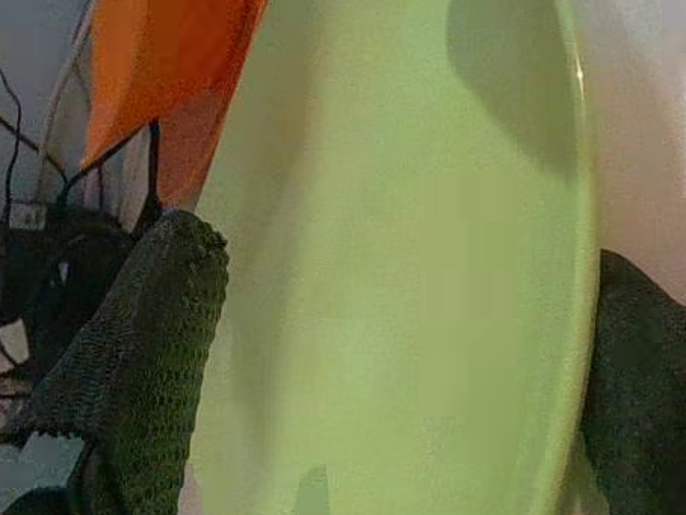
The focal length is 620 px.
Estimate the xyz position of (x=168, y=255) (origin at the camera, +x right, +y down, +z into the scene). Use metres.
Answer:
(-0.026, 0.000, 0.088)

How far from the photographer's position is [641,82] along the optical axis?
0.104 metres

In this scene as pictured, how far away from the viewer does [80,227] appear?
20.44 inches

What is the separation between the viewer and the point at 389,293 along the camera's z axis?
0.151 m

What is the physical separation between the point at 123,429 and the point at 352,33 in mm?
145

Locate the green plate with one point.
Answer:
[413, 186]

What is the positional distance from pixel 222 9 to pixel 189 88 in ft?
0.133

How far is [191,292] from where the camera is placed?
0.288ft

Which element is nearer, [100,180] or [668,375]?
[668,375]

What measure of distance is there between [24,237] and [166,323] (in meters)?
0.496

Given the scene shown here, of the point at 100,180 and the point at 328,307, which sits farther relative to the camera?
the point at 100,180

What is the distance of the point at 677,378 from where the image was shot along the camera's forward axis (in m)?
0.070

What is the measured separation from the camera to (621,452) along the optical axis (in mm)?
78

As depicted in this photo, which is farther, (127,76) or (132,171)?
(132,171)

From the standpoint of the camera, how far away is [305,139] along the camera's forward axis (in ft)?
0.665

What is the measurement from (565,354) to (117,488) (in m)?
0.059

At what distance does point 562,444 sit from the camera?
0.270 feet

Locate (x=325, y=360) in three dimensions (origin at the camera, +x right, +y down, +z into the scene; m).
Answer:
(-0.005, 0.030, 0.175)
